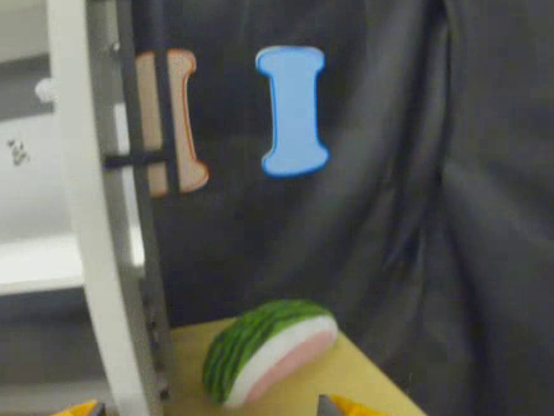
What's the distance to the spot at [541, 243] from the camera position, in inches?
Approx. 27 in.
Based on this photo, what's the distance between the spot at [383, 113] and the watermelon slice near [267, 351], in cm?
Approx. 57 cm.
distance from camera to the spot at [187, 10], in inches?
Approx. 26 in.
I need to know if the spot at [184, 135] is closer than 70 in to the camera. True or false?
True.
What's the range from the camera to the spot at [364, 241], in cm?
Approx. 87 cm.
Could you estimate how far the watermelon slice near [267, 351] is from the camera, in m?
Approx. 0.56 m.
